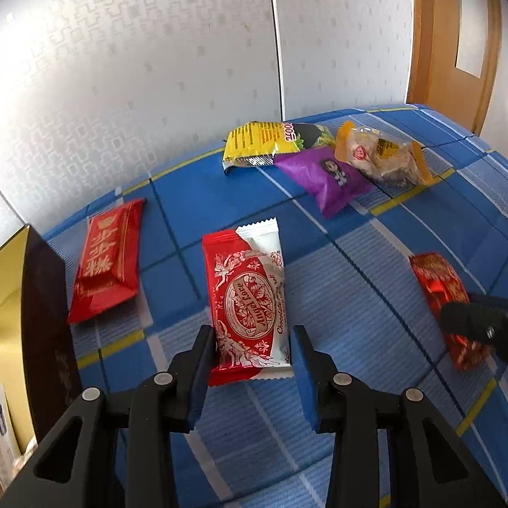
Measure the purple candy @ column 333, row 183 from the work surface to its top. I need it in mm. 30
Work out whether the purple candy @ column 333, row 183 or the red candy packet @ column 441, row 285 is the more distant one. purple candy
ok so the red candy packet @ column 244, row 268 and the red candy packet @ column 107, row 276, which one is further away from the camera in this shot red candy packet @ column 107, row 276
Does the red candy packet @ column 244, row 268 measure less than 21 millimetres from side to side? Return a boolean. false
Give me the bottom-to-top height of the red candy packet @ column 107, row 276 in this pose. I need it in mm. 16
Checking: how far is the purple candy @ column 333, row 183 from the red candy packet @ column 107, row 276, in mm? 174
